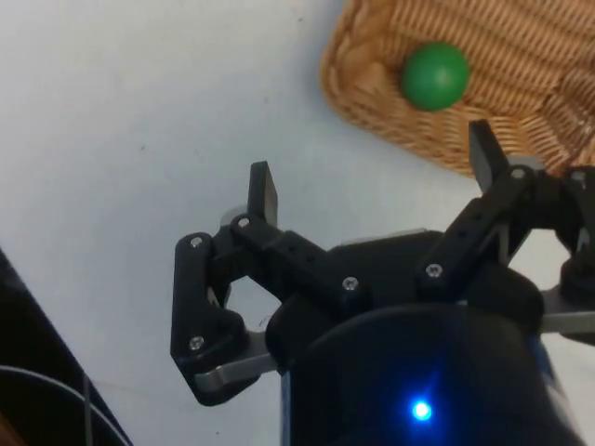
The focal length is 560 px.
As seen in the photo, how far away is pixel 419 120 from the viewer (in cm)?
38.2

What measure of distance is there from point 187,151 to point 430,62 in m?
0.207

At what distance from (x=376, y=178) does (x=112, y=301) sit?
300 millimetres

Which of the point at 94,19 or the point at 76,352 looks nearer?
the point at 94,19

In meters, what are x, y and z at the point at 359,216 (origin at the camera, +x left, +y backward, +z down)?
(-0.052, -0.488, -0.015)

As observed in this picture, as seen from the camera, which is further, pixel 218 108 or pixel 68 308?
pixel 68 308

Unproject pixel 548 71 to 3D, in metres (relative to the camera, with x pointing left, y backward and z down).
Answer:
(-0.170, -0.388, -0.110)

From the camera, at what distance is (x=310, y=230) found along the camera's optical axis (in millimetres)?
503

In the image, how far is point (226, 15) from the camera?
0.393 metres

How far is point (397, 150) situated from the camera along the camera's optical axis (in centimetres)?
44.6

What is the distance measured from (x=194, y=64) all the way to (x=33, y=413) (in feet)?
2.805

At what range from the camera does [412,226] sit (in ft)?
1.610

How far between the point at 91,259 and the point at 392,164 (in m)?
0.299

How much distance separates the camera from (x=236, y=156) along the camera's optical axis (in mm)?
461

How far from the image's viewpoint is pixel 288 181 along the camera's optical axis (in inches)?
18.59

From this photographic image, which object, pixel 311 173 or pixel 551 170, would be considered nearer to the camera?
pixel 551 170

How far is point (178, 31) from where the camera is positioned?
40.3 cm
